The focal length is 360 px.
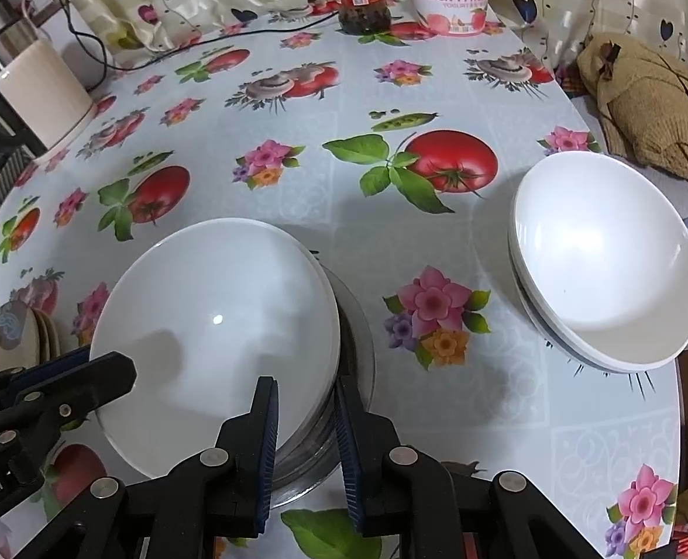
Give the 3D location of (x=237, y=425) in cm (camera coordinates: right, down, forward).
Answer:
(-2.8, 4.0, 8.9)

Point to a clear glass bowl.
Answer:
(348,365)

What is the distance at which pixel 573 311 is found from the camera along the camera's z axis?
0.544 ft

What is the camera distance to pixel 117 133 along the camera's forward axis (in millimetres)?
366

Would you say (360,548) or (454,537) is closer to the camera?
(454,537)

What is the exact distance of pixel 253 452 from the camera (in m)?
0.078

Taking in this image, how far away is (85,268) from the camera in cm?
25.6

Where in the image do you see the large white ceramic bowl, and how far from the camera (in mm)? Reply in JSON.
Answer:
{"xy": [218, 341], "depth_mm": 172}

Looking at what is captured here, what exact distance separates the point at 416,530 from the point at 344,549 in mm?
116

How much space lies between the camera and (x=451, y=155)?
0.793 feet

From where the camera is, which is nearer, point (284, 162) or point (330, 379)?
point (330, 379)

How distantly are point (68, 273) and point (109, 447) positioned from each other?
0.574 ft

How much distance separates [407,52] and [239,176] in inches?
9.15

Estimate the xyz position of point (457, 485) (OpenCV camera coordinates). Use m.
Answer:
(0.028, 0.047, 0.071)

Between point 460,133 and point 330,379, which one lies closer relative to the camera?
point 330,379

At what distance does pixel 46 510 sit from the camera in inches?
6.06

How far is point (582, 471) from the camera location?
133mm

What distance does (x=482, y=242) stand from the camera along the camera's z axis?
0.204 meters

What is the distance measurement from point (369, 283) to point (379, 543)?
0.454 feet
